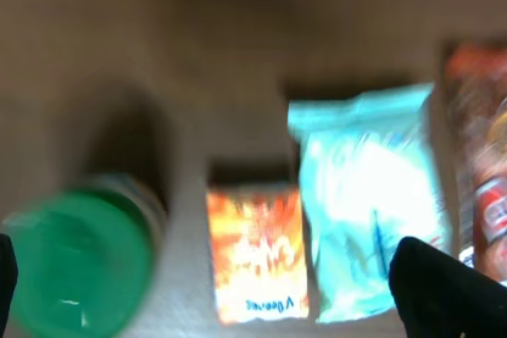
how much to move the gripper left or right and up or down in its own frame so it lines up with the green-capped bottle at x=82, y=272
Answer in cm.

Left by 4.8 cm and down by 5.6 cm.

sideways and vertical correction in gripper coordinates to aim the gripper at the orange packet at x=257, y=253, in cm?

Right by 3.2 cm and down by 8.9 cm.

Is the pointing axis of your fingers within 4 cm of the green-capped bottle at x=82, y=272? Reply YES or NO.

NO.

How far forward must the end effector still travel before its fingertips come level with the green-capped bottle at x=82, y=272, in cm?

4.7 cm.

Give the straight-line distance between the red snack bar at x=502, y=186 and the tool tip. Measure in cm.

21.5 cm.

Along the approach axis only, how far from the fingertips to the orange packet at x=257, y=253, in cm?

9.1 cm.

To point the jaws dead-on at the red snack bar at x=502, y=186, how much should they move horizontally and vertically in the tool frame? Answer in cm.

Right by 17.3 cm and down by 6.0 cm.

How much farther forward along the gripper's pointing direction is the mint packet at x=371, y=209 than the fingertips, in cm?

10.6 cm.

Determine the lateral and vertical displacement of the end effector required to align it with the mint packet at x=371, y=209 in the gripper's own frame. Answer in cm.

Right by 9.7 cm and down by 7.1 cm.

